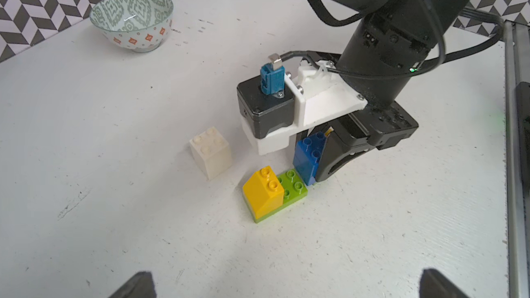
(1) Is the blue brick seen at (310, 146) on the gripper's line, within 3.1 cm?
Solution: no
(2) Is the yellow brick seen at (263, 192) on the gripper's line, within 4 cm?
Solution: no
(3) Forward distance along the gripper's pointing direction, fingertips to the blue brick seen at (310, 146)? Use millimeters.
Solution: about 171 mm
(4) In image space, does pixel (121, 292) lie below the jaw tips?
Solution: yes
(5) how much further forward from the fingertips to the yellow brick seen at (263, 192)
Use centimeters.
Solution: about 14.1 cm
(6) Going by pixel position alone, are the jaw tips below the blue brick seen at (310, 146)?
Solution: yes
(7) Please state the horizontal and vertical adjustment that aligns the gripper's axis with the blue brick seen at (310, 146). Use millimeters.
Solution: 41 mm right, then 59 mm down
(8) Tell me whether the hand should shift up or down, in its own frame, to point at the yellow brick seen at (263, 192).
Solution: down
